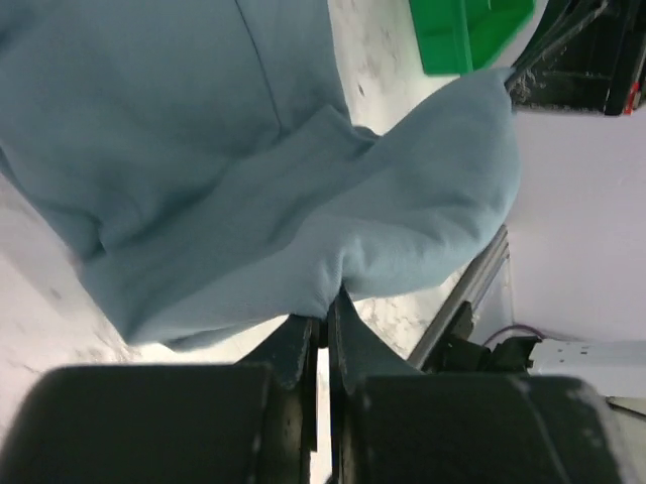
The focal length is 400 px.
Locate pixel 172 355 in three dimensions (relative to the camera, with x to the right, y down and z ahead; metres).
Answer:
(-0.110, 0.079, 0.278)

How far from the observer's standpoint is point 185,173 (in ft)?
0.843

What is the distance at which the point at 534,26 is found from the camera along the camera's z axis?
56.9 centimetres

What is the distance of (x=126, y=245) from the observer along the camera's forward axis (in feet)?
0.769

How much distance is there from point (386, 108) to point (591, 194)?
1.480 feet

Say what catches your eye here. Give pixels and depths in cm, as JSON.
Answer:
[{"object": "blue cloth", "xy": [233, 142], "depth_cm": 28.5}]

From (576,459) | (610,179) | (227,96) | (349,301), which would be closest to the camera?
(576,459)

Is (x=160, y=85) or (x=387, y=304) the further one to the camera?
(x=387, y=304)

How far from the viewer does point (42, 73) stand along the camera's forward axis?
19.5 cm

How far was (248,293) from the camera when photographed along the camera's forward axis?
144 mm

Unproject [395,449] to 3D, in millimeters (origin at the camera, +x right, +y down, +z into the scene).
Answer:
(5, 16, 30)

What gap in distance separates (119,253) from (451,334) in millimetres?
531

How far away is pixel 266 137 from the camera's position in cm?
30.3

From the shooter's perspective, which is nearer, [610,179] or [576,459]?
[576,459]

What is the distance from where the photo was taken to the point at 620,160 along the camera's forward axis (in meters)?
0.607

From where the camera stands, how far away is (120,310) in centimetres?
22.5

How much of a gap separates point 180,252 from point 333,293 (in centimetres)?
15.6

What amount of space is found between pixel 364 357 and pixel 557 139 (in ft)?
2.293
